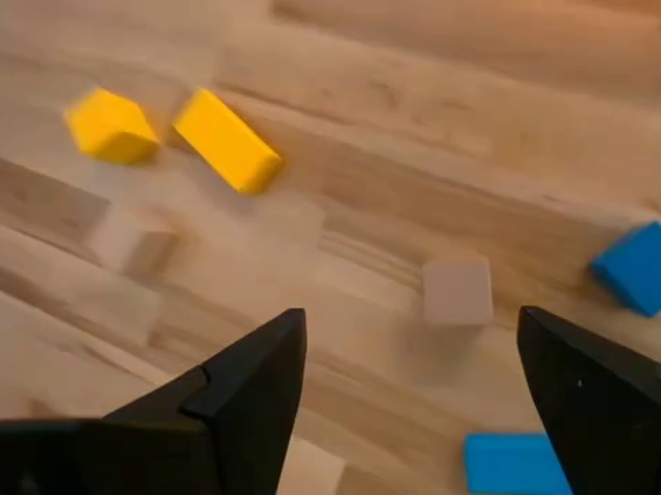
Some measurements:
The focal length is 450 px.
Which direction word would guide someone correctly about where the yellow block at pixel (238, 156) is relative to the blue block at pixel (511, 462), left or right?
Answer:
left
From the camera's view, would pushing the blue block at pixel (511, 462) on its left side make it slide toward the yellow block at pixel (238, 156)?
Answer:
no
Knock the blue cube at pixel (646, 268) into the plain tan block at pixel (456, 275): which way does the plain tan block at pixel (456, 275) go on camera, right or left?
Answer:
left
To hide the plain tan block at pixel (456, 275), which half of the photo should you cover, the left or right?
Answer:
right
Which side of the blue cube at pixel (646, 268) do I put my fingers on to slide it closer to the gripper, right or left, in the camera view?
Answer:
right
